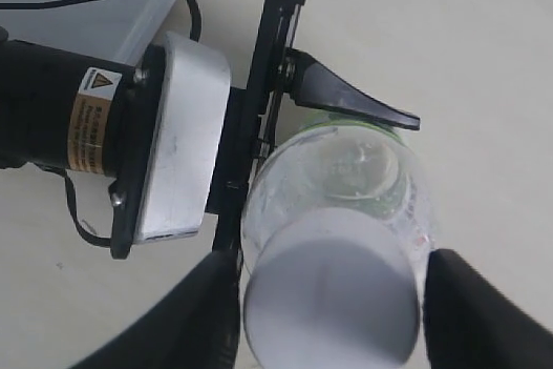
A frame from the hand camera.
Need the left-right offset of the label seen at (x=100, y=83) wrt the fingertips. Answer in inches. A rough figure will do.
left 4
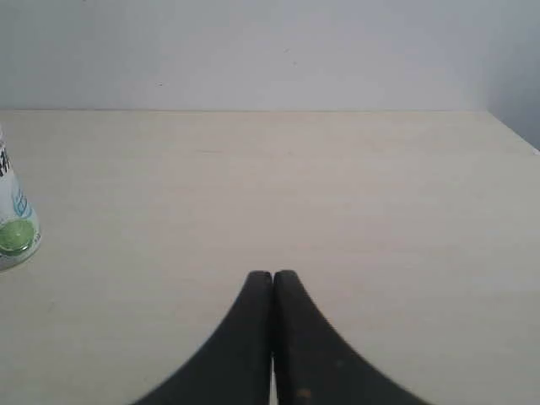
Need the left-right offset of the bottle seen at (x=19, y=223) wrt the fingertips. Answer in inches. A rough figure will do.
left 8
